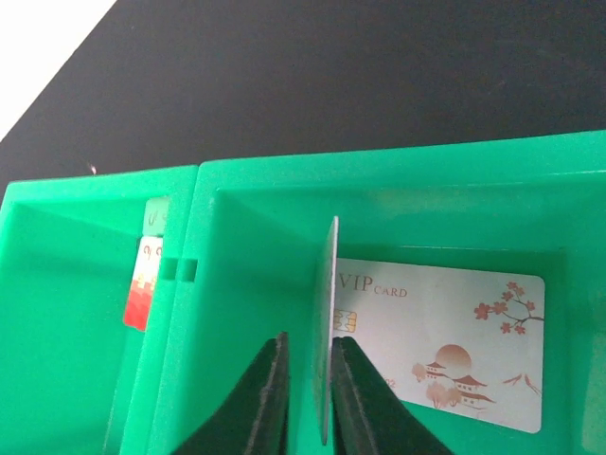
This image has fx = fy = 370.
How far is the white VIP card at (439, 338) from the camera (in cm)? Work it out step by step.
Real span ~ 5.3 cm
Endpoints: (433, 407), (446, 268)
Span in the image = sqrt((446 - 433)**2 + (407 - 268)**2) = 140 px
Distance = focal length * real span / span in the image = 370 * 5.3 / 140 = 14.0 cm
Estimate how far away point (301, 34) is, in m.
0.220
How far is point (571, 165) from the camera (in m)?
0.074
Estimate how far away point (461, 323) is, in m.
0.142
